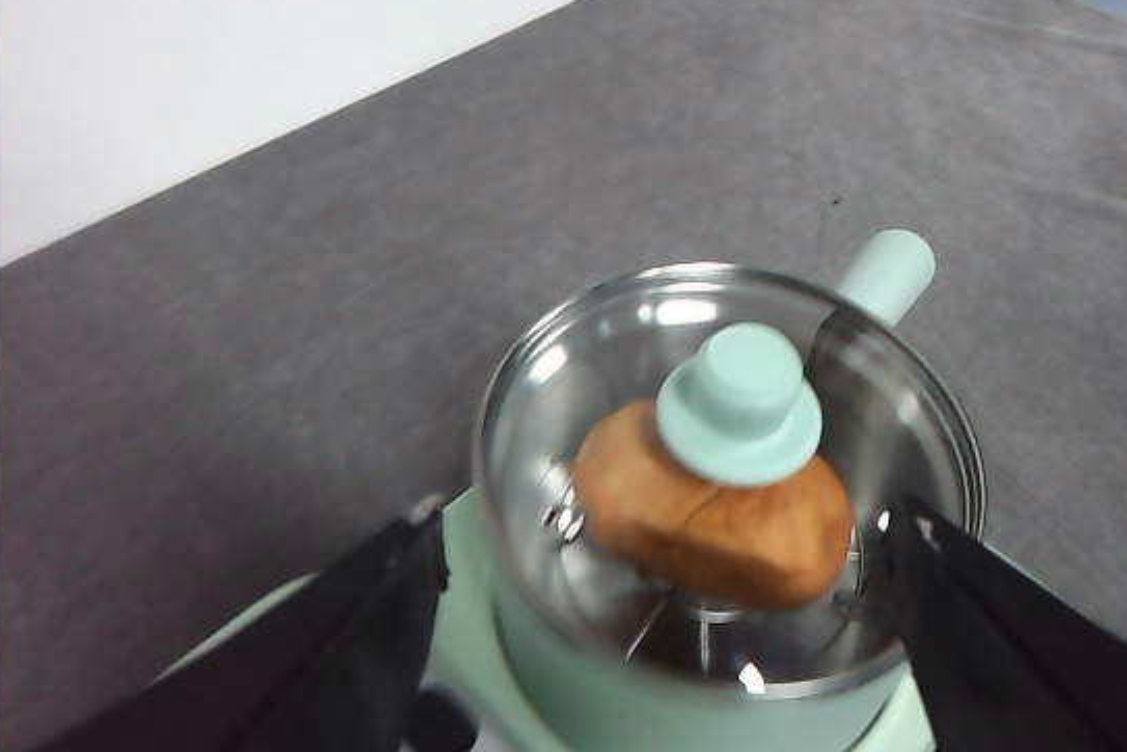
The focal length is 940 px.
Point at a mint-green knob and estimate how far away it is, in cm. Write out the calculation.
Pixel: (737, 408)
Edge pixels: (687, 466), (799, 361)
Size in the image = sqrt((799 - 687)**2 + (466 - 361)**2) = 154 px
Actual size ~ 4.5 cm
Depth = focal length * actual size / size in the image = 940 * 4.5 / 154 = 27.5 cm
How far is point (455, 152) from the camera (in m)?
0.611
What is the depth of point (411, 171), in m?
0.597
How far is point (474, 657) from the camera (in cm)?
32.5
